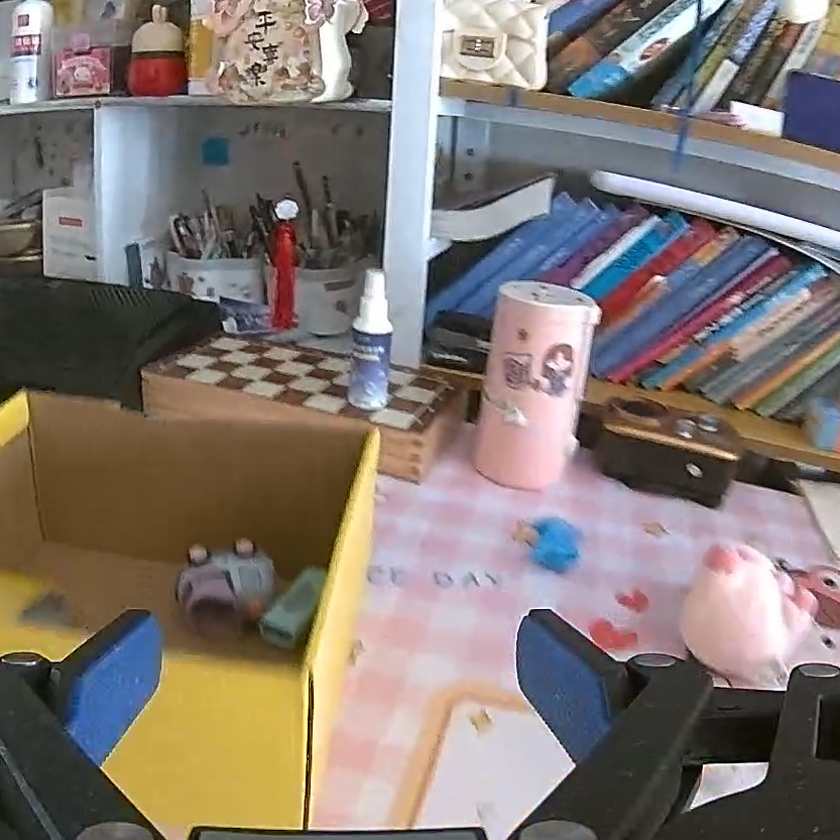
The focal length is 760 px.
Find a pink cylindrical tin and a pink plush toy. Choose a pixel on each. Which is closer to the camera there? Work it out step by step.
Pink cylindrical tin: at (544, 326), depth: about 57.4 cm
Pink plush toy: at (745, 612), depth: about 38.9 cm
Compare the depths: 38.9 < 57.4
Answer: pink plush toy
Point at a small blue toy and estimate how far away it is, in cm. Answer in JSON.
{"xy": [555, 540], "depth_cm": 52.3}
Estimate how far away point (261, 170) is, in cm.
103.6
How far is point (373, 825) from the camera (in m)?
0.326
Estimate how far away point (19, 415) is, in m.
0.464
